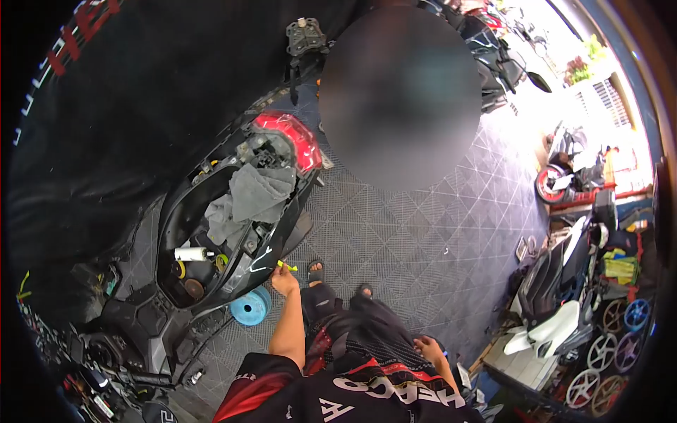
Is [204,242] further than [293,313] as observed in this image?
Yes

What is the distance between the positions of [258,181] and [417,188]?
4.456ft

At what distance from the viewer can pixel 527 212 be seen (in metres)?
1.954

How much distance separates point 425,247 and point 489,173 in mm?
1131

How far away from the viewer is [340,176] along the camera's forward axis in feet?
5.087

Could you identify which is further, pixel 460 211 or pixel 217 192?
pixel 460 211

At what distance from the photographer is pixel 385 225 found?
157.3cm

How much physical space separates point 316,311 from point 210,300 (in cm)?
42.1

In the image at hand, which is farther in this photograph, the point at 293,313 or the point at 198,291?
the point at 198,291

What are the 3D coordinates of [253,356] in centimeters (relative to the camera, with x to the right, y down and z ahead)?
(-16.4, 27.5, 32.2)

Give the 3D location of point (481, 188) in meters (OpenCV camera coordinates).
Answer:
(1.396, -0.227, 1.799)

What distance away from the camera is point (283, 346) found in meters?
0.398

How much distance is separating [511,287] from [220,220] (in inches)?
101.67

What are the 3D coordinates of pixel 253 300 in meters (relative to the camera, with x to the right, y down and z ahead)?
(-0.516, 0.531, 1.156)

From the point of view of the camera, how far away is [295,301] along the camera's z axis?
1.954 ft

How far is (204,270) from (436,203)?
1694mm

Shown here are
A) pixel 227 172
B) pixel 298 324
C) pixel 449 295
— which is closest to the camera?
pixel 298 324

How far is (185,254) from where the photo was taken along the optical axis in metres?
0.756

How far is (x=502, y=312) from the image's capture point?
1748mm

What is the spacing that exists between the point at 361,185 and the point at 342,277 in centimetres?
66.8

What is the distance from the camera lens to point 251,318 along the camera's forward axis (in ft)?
3.737

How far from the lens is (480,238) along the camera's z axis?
5.677 ft

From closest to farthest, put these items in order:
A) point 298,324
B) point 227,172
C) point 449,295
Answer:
point 298,324
point 227,172
point 449,295
